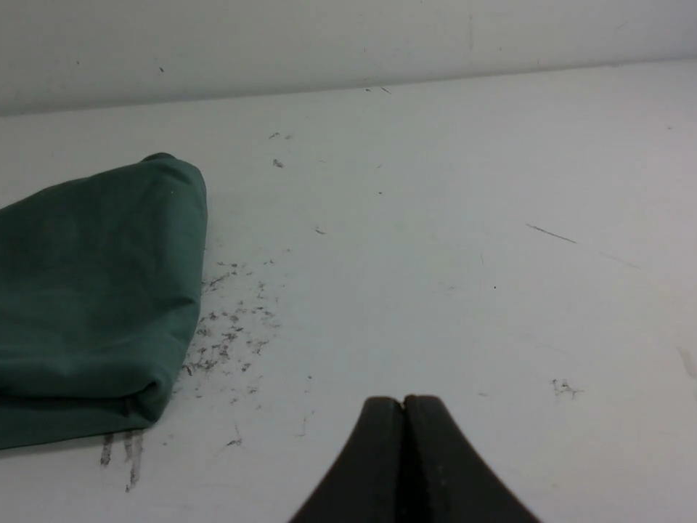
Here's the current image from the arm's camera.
1. Tell me the distance between the surface at (520, 255) and the surface at (47, 118).
~551 mm
2. So how far away from us is the surface at (142, 138) in this picture?
~663 mm
3. Please report the distance between the lens and the surface at (520, 255).
~430 mm
4. How much distance separates the camera from the surface at (237, 412)?
~329 mm
5. From this vantage point, how far off is the surface at (47, 118)?
~731 mm
6. I'd like the distance from the camera to the surface at (263, 345).
~372 mm
7. For this image, is the surface at (640, 484) less than 200 mm away from the camera? Reply YES or NO.
NO
